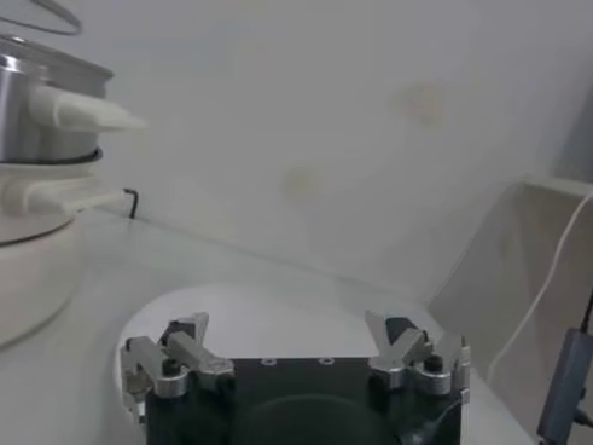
I'd like the distance from the camera to the point at (x=146, y=247). Tell me briefly.
That's 57.3 cm.
Distance from camera to the point at (x=568, y=236): does it exceed 50 cm?
Yes.
which one closer to camera, the plate located at (x=279, y=302) or the point at (x=115, y=45)? Tell me briefly.
The plate located at (x=279, y=302) is closer.
